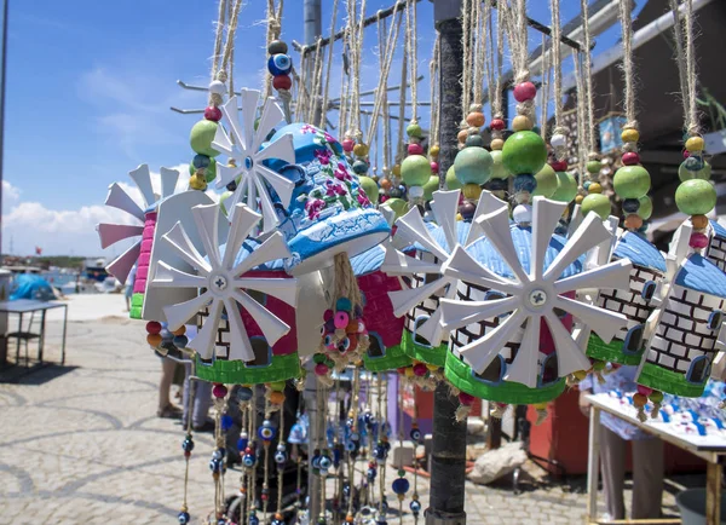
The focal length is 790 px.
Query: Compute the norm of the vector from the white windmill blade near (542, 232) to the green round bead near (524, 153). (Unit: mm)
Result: 63
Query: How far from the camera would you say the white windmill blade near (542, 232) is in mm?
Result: 405
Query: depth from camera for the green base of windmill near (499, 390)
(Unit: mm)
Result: 427
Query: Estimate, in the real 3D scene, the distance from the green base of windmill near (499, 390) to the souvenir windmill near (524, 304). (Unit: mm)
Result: 51
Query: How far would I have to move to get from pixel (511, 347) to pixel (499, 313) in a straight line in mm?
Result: 24
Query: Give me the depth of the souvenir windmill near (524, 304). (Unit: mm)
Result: 411
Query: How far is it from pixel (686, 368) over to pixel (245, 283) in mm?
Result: 262
